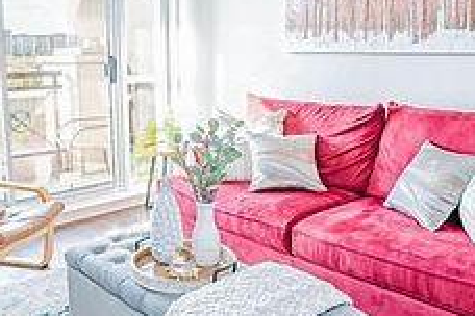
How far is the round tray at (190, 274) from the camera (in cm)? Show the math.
Opposite edges: (129, 265), (238, 267)
Real size ≈ 39.8 cm
Size in pixels = √((238 - 129)² + (267 - 265)²) = 109 px
Focal length ≈ 540 px
Distance from the camera = focal length × real size / size in pixels = 540 × 39.8 / 109 = 197.2 cm
